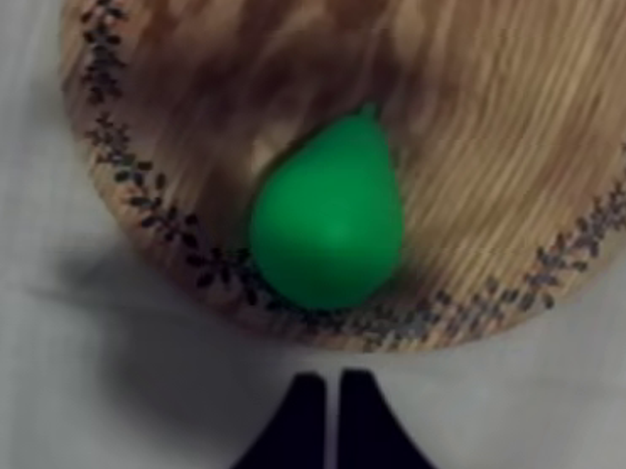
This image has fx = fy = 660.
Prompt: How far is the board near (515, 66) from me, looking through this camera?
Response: 28.3cm

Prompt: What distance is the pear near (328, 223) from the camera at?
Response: 24.3cm

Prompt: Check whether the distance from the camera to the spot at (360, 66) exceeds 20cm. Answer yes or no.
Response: Yes

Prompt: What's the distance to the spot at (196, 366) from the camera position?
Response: 30.8cm

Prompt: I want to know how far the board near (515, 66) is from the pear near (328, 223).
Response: 11.9cm

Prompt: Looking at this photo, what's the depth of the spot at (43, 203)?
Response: 30.5cm

